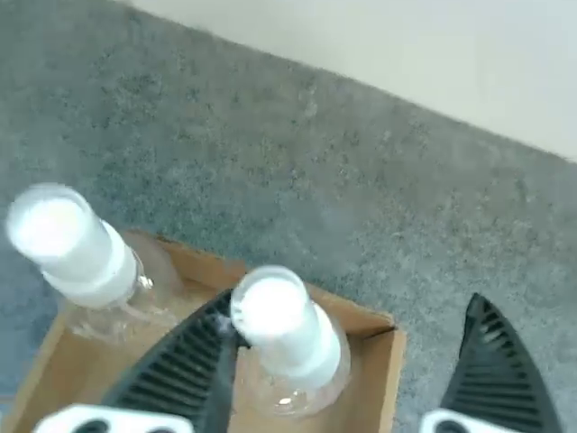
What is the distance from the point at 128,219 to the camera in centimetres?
24.3

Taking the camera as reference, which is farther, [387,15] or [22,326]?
[387,15]

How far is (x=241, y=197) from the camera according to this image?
10.11 inches

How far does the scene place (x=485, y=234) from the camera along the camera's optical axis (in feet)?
0.86

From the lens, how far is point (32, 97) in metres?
0.27

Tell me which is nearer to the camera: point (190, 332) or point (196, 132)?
point (190, 332)

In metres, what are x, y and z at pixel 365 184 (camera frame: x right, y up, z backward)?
(0.044, 0.022, -0.269)

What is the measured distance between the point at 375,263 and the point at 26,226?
0.19 meters

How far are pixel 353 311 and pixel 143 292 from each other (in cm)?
10.0

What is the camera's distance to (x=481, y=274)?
0.830 feet

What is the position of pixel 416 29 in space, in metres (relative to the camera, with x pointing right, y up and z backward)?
(0.074, 0.118, -0.255)

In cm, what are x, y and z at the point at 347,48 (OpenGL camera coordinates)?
(3.4, 11.7, -28.2)

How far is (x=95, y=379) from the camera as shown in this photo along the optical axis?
8.16 inches

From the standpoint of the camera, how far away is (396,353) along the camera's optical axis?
0.19 metres

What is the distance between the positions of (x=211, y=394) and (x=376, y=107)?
25.0cm

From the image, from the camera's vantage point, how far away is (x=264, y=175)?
264mm

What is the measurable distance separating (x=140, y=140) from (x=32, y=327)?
0.410ft

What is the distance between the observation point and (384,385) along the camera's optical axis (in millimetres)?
186

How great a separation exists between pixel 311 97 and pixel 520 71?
0.445 ft

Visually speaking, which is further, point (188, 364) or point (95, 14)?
point (95, 14)

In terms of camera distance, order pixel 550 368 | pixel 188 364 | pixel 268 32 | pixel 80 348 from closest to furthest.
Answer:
pixel 188 364
pixel 80 348
pixel 550 368
pixel 268 32

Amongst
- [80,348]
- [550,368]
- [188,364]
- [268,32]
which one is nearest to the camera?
[188,364]

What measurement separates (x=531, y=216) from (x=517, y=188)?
0.02 metres
